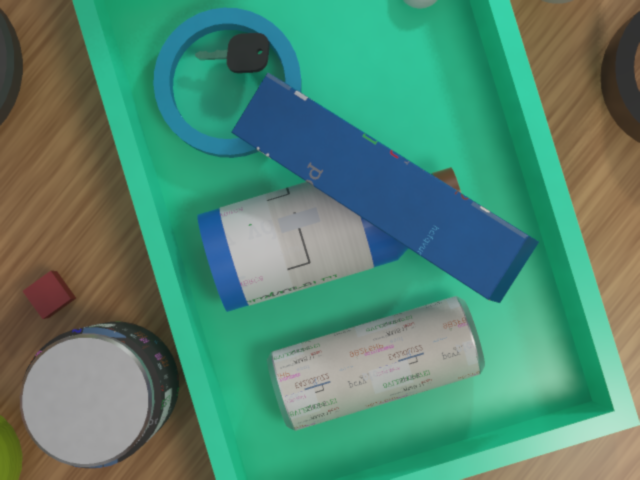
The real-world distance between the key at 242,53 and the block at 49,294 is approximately 20.2 cm.
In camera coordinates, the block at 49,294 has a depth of 92.5 cm.
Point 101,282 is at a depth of 94.8 cm.
